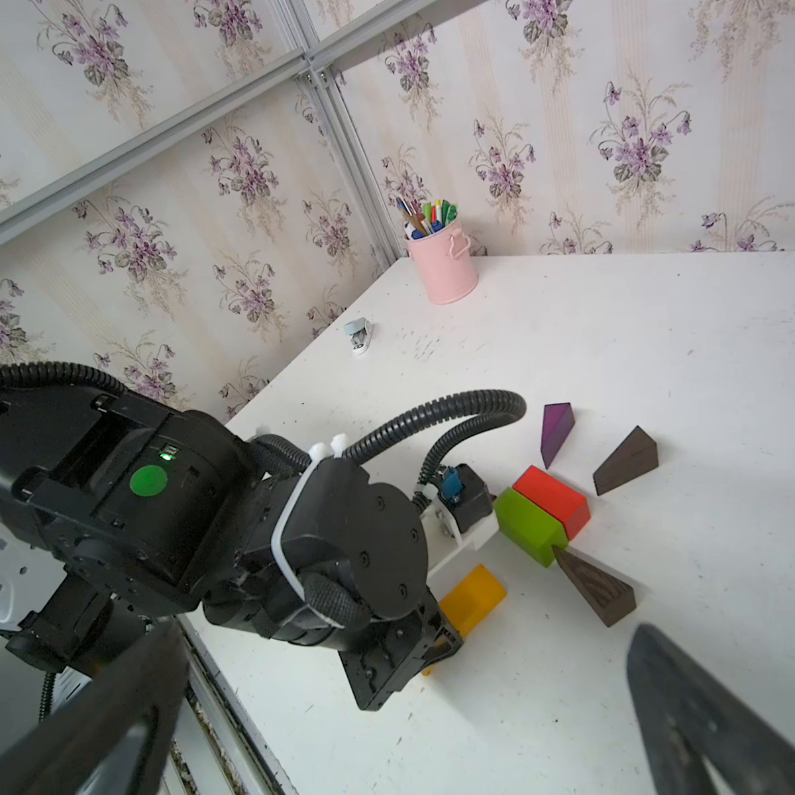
With respect to the gripper, is the purple wedge at x=554, y=432 located on the left or on the right?
Right
The yellow block at x=475, y=594 within 600 mm of the fingers' ends? Answer yes or no.
Yes
How much more forward travel do the fingers need to be level with the purple wedge at x=554, y=432?
321 mm
